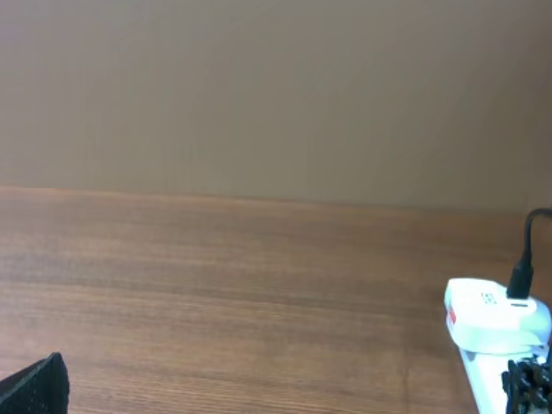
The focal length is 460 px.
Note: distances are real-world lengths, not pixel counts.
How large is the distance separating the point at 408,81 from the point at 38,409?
55.0 centimetres

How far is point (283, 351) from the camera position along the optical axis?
0.369 metres

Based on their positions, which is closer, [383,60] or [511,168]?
[383,60]

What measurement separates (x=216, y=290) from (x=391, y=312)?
16.8 centimetres

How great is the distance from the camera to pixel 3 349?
370 mm

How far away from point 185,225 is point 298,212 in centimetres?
14.7

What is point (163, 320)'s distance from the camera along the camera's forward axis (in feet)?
1.326

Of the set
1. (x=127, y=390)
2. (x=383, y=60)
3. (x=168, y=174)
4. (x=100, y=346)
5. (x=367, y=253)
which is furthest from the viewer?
(x=168, y=174)

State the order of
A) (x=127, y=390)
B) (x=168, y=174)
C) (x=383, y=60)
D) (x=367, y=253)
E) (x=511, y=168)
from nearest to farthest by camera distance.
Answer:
(x=127, y=390) → (x=367, y=253) → (x=383, y=60) → (x=511, y=168) → (x=168, y=174)

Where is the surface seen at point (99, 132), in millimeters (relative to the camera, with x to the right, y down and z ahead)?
(-241, -102, 634)

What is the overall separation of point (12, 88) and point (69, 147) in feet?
0.341

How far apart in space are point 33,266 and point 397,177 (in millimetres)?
448

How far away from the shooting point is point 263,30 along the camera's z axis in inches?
21.77

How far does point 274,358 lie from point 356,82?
355 millimetres

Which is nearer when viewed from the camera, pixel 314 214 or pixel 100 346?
pixel 100 346

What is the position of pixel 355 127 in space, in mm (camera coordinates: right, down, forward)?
(102, -102, 590)

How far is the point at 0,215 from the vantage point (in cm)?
59.2

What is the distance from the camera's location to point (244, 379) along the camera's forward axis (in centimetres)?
34.2

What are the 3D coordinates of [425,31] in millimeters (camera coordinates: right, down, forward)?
(175, -204, 531)

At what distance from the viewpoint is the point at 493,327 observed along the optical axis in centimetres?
32.3

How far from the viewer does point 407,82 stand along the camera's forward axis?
558 millimetres

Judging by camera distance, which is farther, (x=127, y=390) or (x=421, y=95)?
(x=421, y=95)

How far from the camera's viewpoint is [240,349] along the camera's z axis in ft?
1.216
